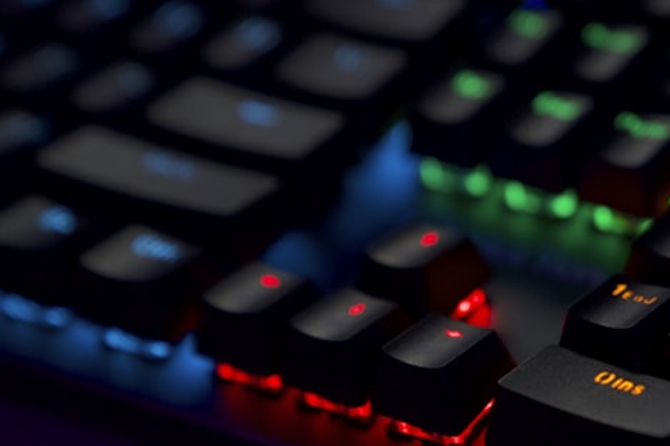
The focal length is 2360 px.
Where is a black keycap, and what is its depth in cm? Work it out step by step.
Location: (162, 183)
Endpoints: (39, 152), (273, 220)
Span in pixels = √((273 - 39)² + (220 - 152)²) = 244 px
Physical span ≈ 4.5 cm
Distance = focal length · physical span / span in pixels = 2360 · 4.5 / 244 = 43.5 cm
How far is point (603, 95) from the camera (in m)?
0.441
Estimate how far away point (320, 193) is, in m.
0.443
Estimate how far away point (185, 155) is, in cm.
44.3
